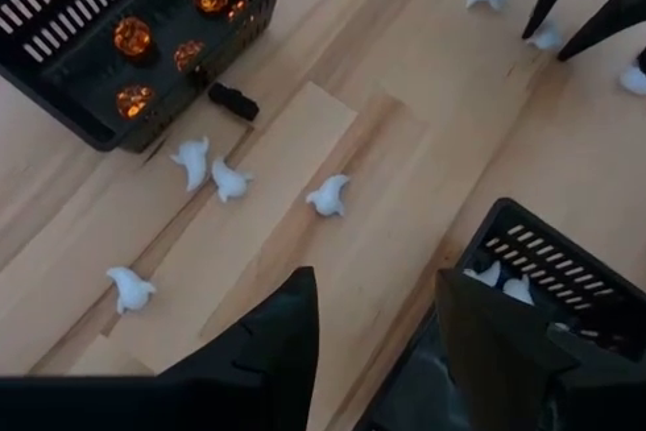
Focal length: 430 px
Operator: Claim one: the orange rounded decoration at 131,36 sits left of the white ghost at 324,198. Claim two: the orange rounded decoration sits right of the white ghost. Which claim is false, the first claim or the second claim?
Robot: the second claim
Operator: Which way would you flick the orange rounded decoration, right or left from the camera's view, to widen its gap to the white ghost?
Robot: left
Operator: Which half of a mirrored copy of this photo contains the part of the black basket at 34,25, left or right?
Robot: right
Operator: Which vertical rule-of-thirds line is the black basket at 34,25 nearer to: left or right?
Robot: left
